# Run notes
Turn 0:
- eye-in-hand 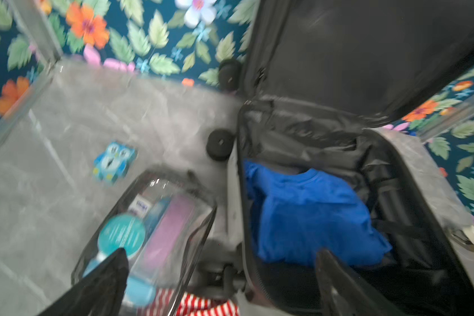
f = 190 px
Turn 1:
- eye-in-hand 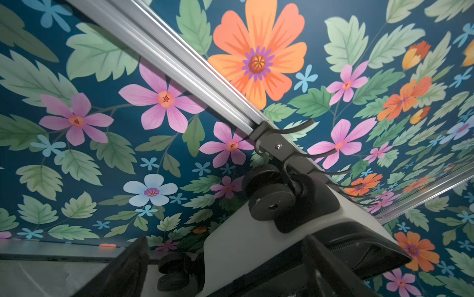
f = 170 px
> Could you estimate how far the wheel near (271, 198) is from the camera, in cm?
roughly 18.9 cm
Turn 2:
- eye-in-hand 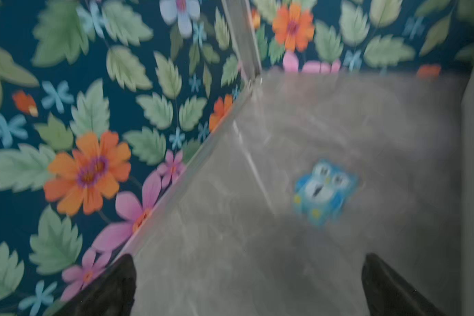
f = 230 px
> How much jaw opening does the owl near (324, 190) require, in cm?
roughly 6.1 cm
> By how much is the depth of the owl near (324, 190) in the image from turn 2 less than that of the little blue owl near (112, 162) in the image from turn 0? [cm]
6.3 cm
